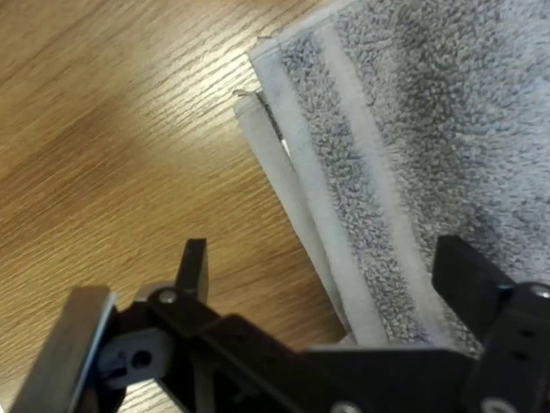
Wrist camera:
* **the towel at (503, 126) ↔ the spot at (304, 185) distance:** 8.7 cm
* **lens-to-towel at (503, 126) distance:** 18.0 cm
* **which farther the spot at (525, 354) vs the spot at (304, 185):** the spot at (304, 185)
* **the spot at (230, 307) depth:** 23.3 cm
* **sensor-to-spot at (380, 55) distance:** 19.0 cm
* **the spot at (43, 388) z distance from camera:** 7.9 cm
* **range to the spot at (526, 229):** 18.3 cm
